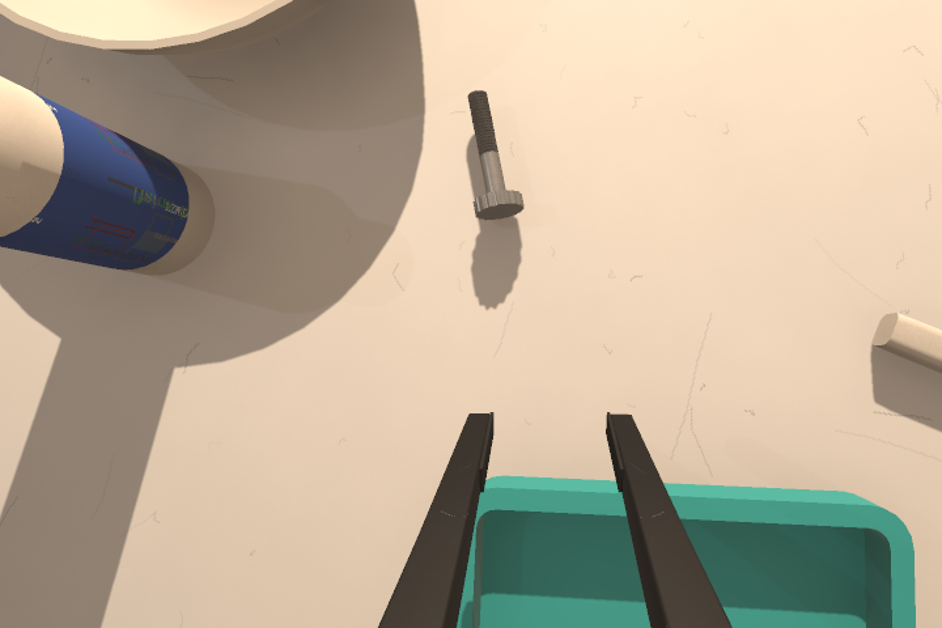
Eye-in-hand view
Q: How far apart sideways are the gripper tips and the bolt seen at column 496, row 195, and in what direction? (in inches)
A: Left by 0.8 inches.
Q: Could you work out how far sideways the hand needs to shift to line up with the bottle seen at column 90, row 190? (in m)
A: Left by 0.144 metres.
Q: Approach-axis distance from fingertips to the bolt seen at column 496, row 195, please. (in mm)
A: 58 millimetres.
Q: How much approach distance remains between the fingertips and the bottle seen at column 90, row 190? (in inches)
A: 1.1 inches.
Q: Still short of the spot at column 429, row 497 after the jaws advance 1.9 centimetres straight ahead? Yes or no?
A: Yes.
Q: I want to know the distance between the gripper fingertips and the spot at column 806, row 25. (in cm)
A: 19.0 centimetres.
